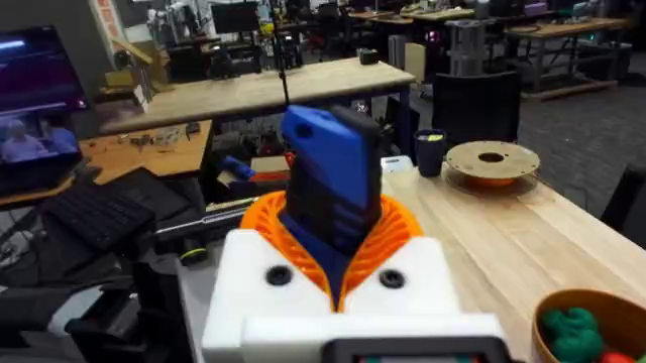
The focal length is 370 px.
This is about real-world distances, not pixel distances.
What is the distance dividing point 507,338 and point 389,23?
397.8 cm

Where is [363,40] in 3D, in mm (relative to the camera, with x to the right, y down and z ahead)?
(423, -1571, 4275)

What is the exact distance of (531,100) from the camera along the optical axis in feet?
12.886

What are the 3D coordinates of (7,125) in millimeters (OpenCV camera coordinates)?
(-1261, -200, 1454)

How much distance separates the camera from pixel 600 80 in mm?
4071

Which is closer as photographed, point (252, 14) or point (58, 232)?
point (58, 232)

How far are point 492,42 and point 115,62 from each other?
3.409 meters

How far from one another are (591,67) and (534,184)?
4.280m

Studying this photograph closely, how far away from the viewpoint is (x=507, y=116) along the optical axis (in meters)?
1.654

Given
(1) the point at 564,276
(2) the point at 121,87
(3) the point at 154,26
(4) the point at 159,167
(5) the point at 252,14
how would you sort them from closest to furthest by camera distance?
1. (1) the point at 564,276
2. (4) the point at 159,167
3. (2) the point at 121,87
4. (5) the point at 252,14
5. (3) the point at 154,26

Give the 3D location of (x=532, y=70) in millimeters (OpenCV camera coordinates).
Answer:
(2150, -1115, 3865)

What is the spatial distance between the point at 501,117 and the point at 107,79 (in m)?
2.064

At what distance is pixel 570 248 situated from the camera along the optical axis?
2.139ft

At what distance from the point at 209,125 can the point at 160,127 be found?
26.1 cm

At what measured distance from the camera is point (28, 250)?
6.529 feet

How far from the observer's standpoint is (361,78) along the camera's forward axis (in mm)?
2068

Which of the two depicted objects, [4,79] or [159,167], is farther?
[4,79]

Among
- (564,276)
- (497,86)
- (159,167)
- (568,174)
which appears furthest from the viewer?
(568,174)

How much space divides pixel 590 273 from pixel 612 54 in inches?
174.83

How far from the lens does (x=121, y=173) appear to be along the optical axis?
1.264 m

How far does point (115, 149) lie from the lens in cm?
150.2

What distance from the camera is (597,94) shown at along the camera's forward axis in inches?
153.36

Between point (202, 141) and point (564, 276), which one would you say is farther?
point (202, 141)
